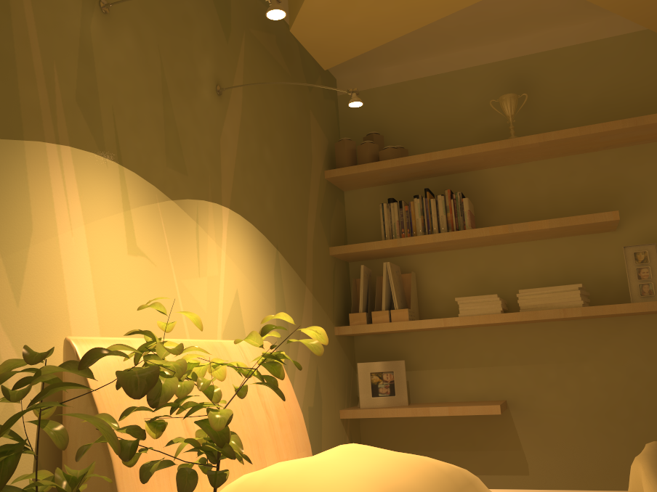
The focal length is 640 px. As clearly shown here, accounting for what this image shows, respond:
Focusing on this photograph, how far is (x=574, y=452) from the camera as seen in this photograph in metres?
2.99

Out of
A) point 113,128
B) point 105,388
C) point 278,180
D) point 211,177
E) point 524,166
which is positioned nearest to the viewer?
point 105,388

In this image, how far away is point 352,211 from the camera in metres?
3.55

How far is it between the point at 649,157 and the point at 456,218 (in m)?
0.94

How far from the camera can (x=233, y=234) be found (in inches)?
90.3

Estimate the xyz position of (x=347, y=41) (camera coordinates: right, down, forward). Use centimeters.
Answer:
(8, -88, 277)

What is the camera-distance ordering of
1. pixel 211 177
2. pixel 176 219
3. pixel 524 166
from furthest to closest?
1. pixel 524 166
2. pixel 211 177
3. pixel 176 219

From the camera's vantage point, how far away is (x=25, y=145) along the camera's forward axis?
1.42 meters

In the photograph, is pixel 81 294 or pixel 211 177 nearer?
pixel 81 294

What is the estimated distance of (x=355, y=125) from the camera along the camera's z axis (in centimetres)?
362

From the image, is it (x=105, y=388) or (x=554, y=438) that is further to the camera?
(x=554, y=438)

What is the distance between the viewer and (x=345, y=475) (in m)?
1.47

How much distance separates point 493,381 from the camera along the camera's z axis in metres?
3.16

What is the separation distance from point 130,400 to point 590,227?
225 cm

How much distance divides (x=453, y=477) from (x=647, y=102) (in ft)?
7.39

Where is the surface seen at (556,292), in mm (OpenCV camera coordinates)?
(1016, 206, 2894)

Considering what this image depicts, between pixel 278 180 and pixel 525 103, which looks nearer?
pixel 278 180

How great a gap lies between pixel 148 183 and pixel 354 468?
0.97 meters

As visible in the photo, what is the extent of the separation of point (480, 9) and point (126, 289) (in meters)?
2.22

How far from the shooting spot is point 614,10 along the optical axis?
2.67 metres

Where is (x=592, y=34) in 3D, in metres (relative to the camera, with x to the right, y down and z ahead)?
(1.31, -1.05, 3.24)

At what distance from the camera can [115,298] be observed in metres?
1.64

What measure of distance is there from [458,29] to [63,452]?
2.70m
